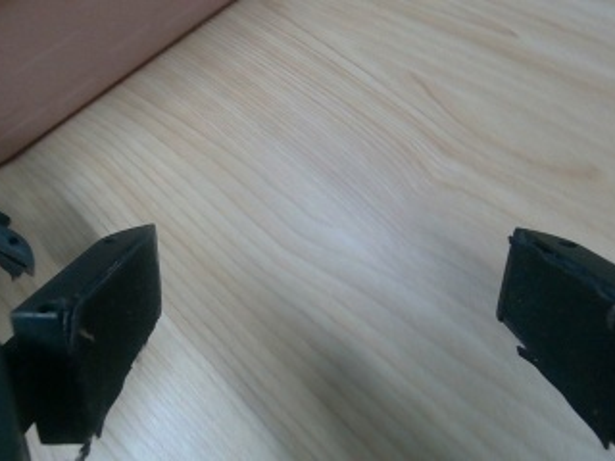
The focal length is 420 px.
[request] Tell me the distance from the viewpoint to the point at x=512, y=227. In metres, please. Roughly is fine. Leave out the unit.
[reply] 0.18
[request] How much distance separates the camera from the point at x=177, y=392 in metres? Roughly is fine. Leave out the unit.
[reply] 0.16
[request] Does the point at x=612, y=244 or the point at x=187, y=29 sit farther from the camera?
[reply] point at x=187, y=29
